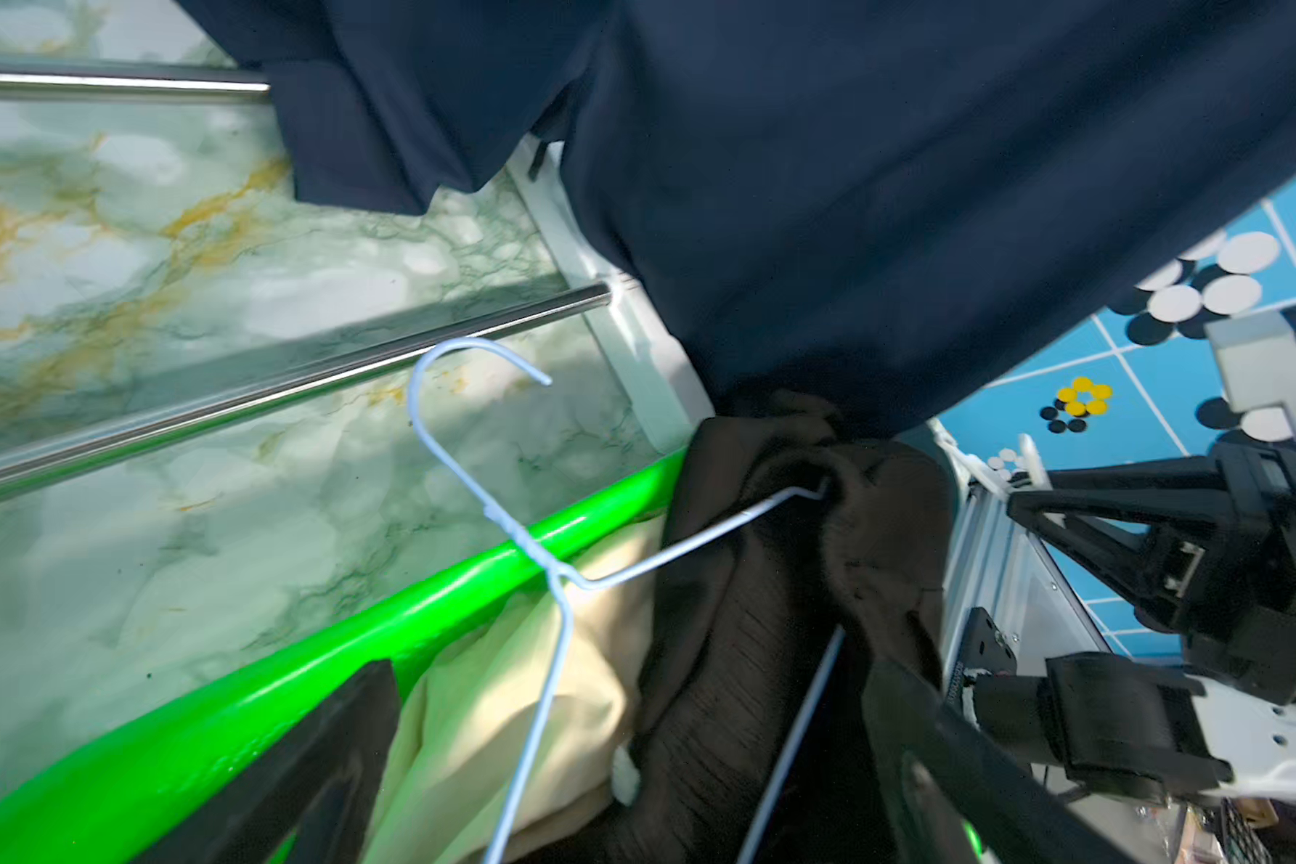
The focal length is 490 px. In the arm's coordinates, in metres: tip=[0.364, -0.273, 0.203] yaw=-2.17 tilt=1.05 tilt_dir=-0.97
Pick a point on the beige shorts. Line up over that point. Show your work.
Beige shorts: at (505, 701)
Going straight down, the gripper lands at: (432, 679)
Error right in the picture ≈ 0.017 m
Error up in the picture ≈ -0.007 m
Picture right, in the arm's axes = (cos(yaw), sin(yaw)) = (cos(-2.17), sin(-2.17)) = (-0.564, -0.826)
Picture up, in the arm's axes = (-sin(yaw), cos(yaw)) = (0.826, -0.564)
Move = error right * picture right + error up * picture up = 0.017 * (-0.564, -0.826) + (-0.007) * (0.826, -0.564) = (-0.015, -0.010) m
Target = tip + move = (0.364, -0.273) + (-0.015, -0.010) = (0.349, -0.283) m
Distance to move = sqrt((-0.015)^2 + (-0.010)^2) = 0.018 m
Lined up already (within 0.02 m)? 0.018 < 0.02, so yes
